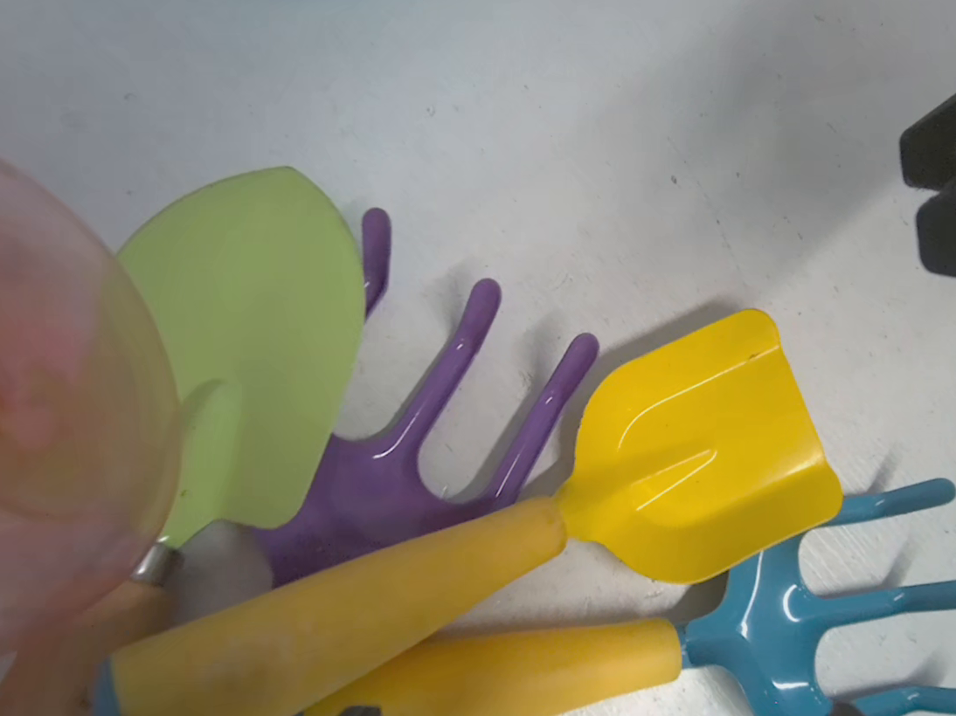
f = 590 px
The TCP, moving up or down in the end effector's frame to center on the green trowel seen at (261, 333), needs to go 2.5 centimetres up.
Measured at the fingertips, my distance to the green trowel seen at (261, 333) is 11.8 centimetres.
